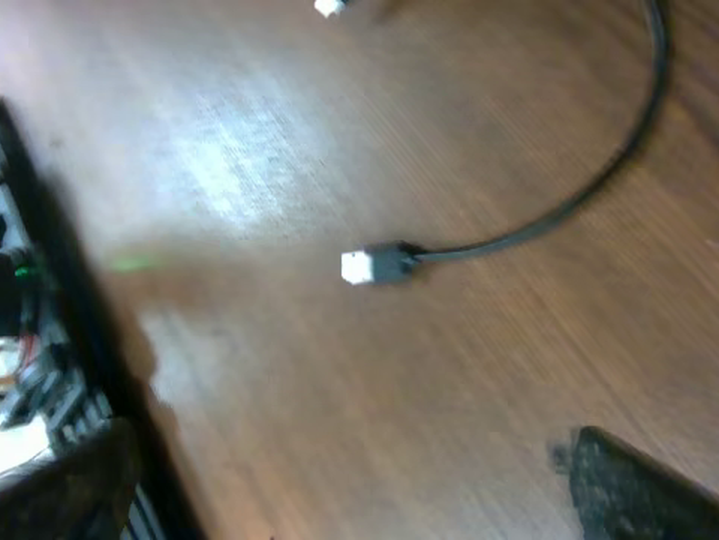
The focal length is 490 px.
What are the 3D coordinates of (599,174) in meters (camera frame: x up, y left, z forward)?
(0.033, -0.082, 0.166)

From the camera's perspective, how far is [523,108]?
17.9 centimetres

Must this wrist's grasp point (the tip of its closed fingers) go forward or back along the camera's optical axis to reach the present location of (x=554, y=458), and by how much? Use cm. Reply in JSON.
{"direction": "forward", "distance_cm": 8.3}

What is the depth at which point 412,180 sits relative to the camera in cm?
20.6

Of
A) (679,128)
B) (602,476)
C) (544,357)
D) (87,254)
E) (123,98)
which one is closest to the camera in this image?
(602,476)

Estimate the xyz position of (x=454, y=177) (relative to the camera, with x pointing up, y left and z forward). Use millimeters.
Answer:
(37, -38, 195)

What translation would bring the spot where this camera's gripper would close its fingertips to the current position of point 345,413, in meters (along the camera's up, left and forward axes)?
(-0.033, 0.007, 0.136)

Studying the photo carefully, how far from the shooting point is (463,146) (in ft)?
0.632

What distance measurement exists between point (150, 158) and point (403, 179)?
0.186 metres

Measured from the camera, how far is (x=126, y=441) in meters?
0.089

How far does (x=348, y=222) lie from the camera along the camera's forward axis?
0.225 metres

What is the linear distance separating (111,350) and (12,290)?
75 millimetres

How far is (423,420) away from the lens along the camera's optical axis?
8.18 inches

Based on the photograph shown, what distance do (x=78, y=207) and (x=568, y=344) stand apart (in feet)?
1.154

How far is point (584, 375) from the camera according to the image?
171 mm

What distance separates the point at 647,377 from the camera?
0.160 m

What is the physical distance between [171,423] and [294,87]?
0.219 metres

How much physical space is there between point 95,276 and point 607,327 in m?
0.337

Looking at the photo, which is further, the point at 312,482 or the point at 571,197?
the point at 312,482

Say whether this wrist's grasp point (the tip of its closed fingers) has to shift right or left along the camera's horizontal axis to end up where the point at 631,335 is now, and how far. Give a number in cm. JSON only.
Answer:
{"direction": "right", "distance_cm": 9.1}

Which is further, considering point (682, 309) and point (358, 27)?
point (358, 27)

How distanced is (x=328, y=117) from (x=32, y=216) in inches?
11.10

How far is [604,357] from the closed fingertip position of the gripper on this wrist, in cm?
11.1

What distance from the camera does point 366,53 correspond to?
0.216 m

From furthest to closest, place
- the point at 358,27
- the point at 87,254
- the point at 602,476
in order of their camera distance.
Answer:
the point at 87,254 → the point at 358,27 → the point at 602,476

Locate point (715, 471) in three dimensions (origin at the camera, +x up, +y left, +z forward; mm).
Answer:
(-63, -111, 151)

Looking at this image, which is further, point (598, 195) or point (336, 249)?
point (336, 249)
